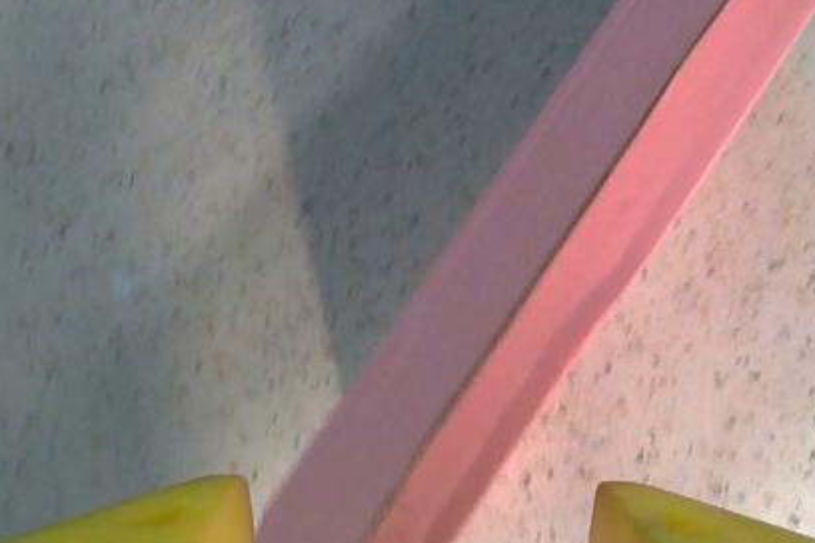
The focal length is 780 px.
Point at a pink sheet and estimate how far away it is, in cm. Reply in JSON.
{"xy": [358, 528], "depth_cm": 13.0}
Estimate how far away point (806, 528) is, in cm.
24.3
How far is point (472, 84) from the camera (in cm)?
28.0
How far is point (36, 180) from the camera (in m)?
0.289
